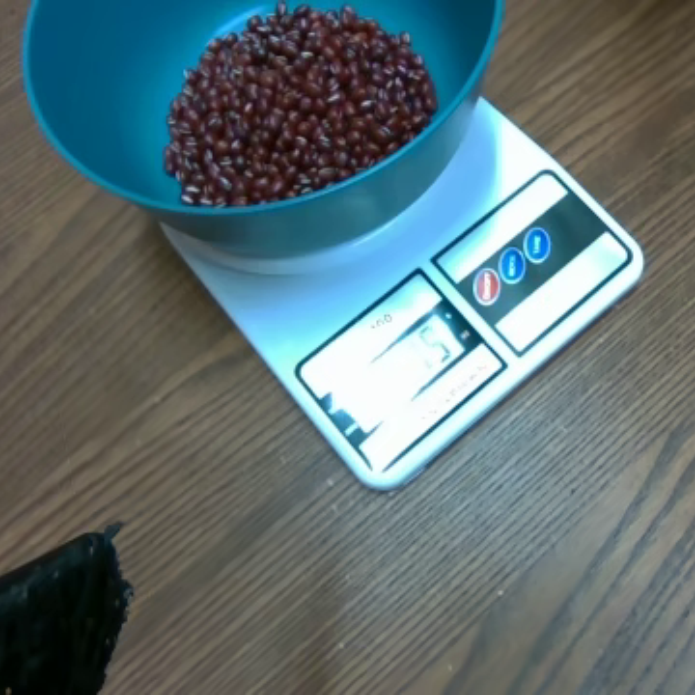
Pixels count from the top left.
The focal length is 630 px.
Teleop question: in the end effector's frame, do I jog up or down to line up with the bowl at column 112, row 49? up
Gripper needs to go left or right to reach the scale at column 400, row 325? left
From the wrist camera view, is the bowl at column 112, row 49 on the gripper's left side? yes
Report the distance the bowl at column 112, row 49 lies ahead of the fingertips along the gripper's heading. 20.8 cm
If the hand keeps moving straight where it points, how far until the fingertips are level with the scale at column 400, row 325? 16.4 cm
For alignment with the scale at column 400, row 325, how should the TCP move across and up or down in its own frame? left by 1.2 cm, down by 3.2 cm
